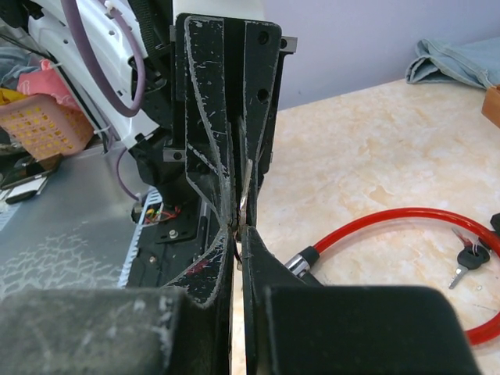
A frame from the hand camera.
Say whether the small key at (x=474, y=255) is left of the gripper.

No.

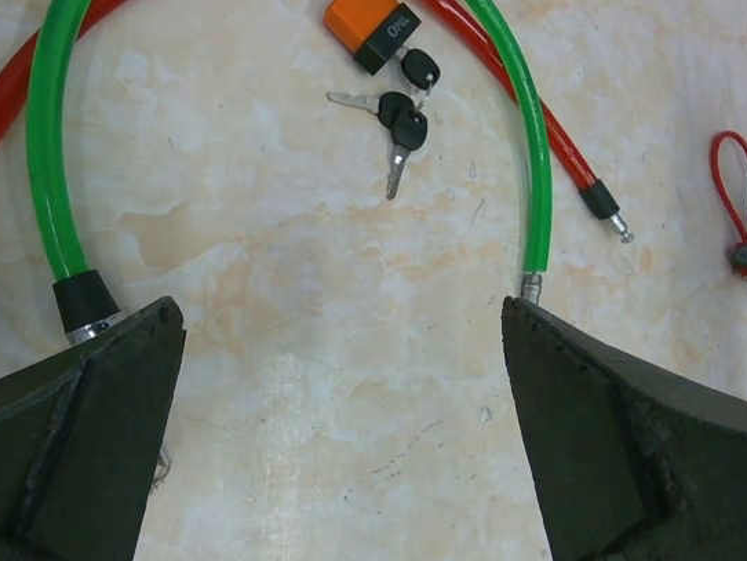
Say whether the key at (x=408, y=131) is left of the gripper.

No.

